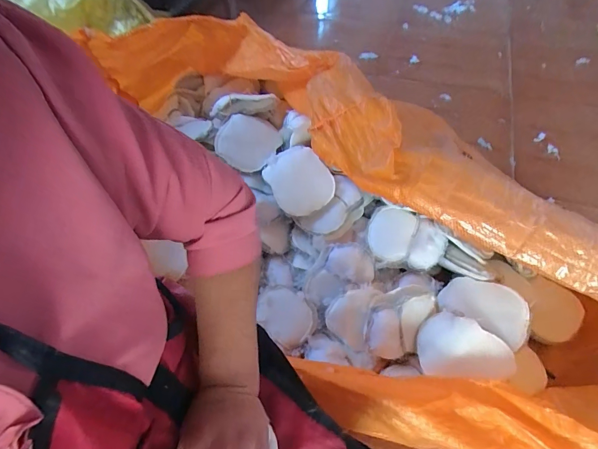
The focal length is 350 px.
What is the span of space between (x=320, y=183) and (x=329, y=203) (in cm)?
5.2

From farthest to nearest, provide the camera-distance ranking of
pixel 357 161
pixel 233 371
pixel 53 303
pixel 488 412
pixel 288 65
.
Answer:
pixel 288 65 > pixel 488 412 > pixel 357 161 > pixel 233 371 > pixel 53 303

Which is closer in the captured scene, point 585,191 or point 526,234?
point 526,234

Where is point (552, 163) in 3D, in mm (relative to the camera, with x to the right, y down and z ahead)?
(896, -216, 1202)

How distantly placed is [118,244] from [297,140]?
67.7 cm

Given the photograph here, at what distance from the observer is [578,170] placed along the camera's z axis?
1.168 m

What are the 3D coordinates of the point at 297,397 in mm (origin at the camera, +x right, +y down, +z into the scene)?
(-2, 197, 393)

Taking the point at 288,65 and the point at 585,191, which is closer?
the point at 288,65

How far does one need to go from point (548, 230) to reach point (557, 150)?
1058 mm

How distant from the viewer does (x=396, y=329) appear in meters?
0.711

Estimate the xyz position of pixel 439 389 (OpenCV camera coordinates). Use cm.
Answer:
(24.2, 28.4, 59.2)

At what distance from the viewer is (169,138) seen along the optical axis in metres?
0.309

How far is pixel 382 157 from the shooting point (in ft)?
1.402

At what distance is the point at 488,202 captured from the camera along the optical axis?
15.36 inches

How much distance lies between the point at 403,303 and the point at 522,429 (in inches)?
10.94

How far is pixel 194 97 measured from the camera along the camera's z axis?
1.029 meters

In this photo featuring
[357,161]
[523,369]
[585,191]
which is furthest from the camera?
[585,191]

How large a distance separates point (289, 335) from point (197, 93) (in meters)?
0.763

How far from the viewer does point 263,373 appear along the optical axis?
0.417 m

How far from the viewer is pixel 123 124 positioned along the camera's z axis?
245 mm

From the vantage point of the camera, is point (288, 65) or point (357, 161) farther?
point (288, 65)

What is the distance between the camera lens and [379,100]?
462 mm

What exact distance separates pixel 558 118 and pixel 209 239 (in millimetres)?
1743
